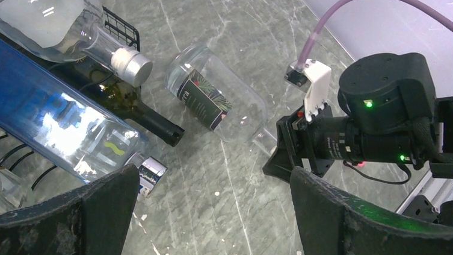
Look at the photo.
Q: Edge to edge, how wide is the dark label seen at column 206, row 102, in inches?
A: 1.9 inches.
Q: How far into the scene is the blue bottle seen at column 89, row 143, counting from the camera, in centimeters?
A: 21.4 centimeters.
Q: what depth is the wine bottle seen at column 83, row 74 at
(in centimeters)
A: 33.8 centimeters.
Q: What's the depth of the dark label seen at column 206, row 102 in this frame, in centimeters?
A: 37.4 centimeters.
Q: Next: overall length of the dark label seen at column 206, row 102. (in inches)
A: 3.1 inches.
